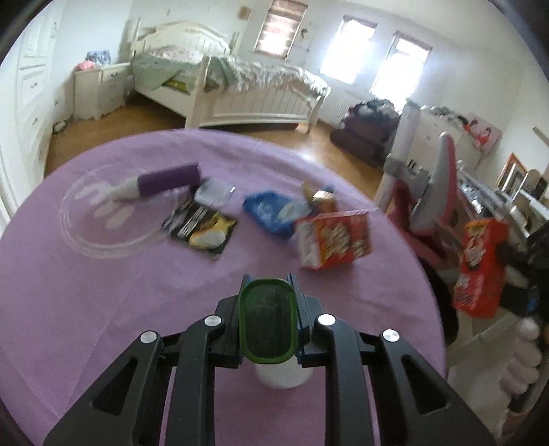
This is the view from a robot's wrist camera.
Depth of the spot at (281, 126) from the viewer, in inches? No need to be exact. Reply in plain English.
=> 98 inches, roughly.
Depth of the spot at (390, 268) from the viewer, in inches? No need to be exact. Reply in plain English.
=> 9 inches, roughly.
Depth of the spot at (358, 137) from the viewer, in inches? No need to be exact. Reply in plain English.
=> 98 inches, roughly.
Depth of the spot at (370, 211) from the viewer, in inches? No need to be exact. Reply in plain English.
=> 13 inches, roughly.
